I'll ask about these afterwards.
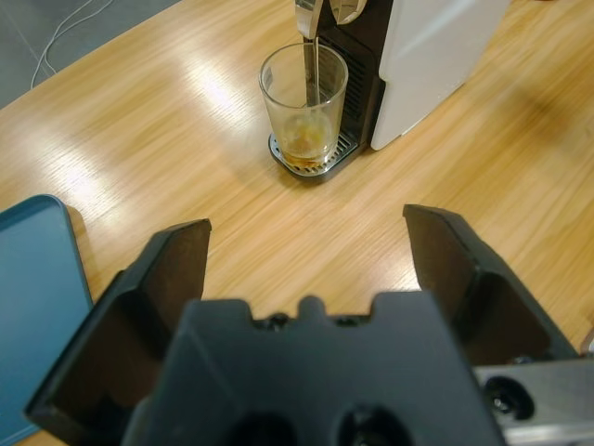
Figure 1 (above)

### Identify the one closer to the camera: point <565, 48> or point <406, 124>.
Point <406, 124>

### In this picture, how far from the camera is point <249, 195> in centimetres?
30.8 cm

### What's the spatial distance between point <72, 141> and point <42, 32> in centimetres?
218.5 cm

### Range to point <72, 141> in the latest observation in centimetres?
34.5 cm

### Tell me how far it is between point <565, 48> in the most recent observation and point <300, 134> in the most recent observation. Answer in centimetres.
42.9 cm

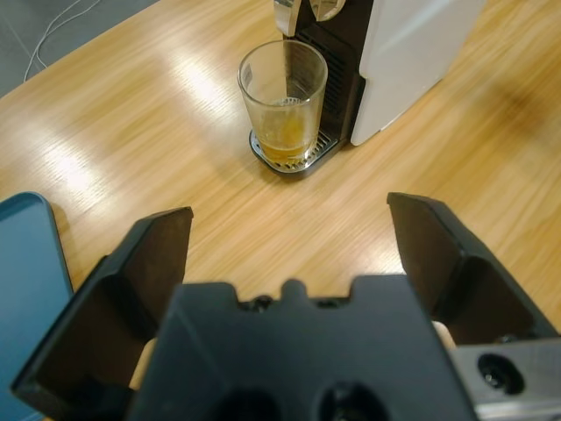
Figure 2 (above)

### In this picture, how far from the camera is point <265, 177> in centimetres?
29.8 cm

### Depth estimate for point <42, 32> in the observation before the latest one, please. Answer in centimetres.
161.5 cm

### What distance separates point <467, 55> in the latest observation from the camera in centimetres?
34.7 cm

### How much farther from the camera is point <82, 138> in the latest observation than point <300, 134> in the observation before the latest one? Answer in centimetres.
8.6 cm

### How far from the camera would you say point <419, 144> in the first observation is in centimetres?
32.1 cm

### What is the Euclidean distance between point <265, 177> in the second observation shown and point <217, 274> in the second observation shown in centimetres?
11.9 cm

